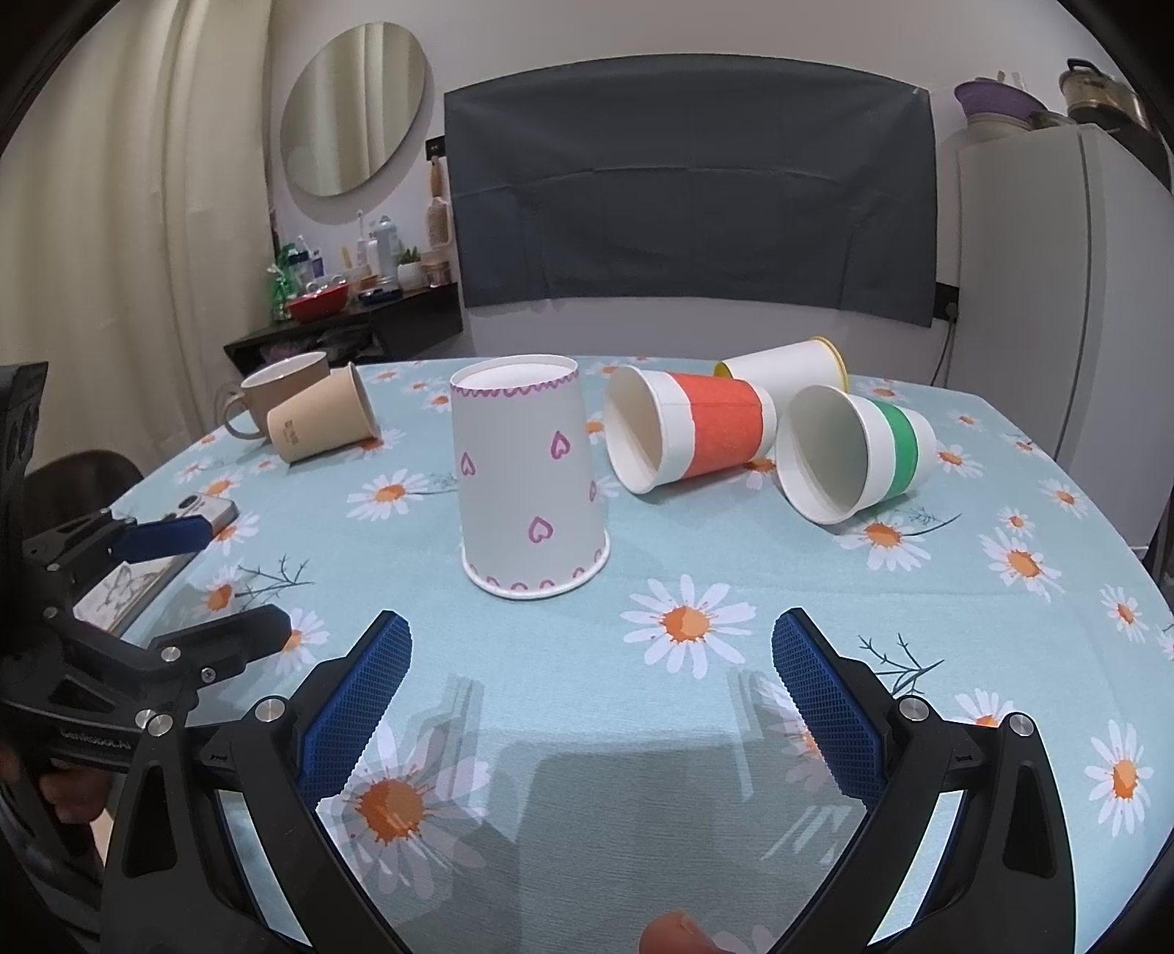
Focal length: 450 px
If the photo were rotated a quarter turn clockwise, would the phone end up nearer the bottom or top?
top
If this image were shown on a transparent display and viewed from its front, is the orange-banded cup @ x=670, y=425 to the left or right of the phone?
right
